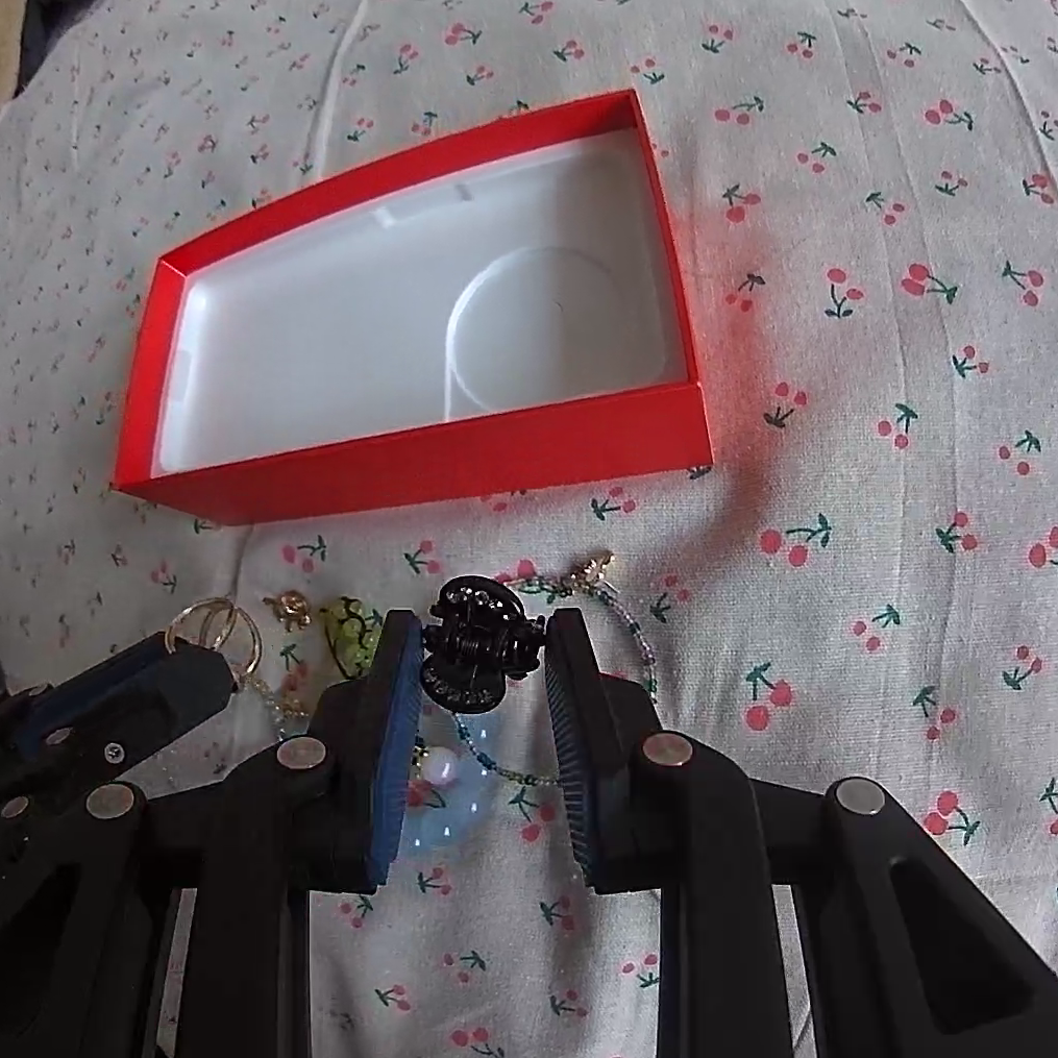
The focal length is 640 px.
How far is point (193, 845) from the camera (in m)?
0.063
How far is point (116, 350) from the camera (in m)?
0.287
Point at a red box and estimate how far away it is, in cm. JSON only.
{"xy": [533, 164], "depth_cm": 17.3}
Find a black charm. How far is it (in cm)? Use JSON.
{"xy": [481, 644], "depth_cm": 12.3}
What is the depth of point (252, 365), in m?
0.204
